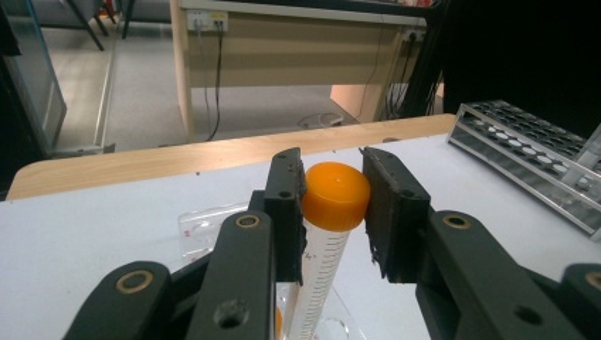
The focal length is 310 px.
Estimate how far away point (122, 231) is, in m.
0.29
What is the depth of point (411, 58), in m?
1.76
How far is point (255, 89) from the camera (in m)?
2.38
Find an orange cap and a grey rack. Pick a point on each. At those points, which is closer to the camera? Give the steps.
Orange cap: at (336, 196), depth ≈ 9.5 cm
Grey rack: at (529, 148), depth ≈ 44.6 cm
Depths: 9.5 < 44.6
Closer to the camera: orange cap
